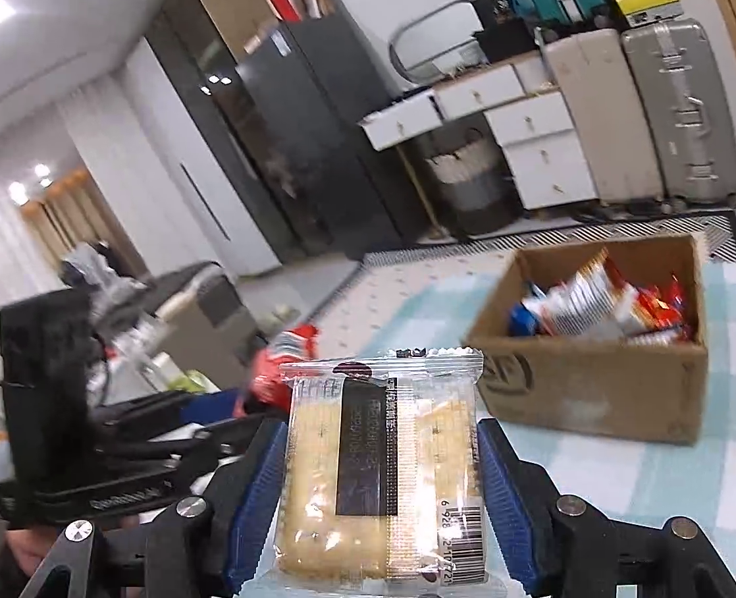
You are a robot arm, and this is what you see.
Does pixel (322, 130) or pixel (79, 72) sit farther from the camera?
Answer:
pixel (79, 72)
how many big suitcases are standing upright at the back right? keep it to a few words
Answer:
two suitcases
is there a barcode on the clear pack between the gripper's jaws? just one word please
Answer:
yes
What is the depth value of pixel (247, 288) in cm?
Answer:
377
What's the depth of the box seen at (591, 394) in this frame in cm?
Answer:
29
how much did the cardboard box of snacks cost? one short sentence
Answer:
i can't tell the cost from the photo.
